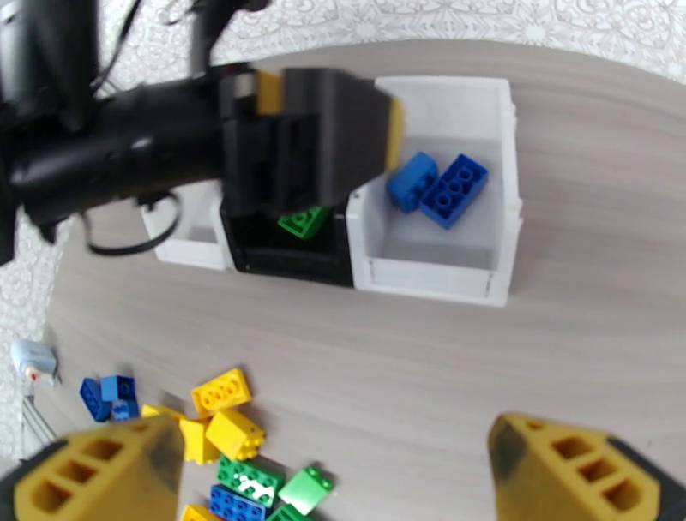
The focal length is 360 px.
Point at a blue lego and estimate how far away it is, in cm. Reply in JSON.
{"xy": [458, 187], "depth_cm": 29.2}
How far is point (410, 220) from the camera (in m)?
0.321
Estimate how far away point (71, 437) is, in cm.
6.2
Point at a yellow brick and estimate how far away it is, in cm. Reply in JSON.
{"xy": [234, 434], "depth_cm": 27.8}
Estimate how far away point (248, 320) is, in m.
0.347
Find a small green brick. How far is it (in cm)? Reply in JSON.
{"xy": [305, 491], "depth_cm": 25.6}
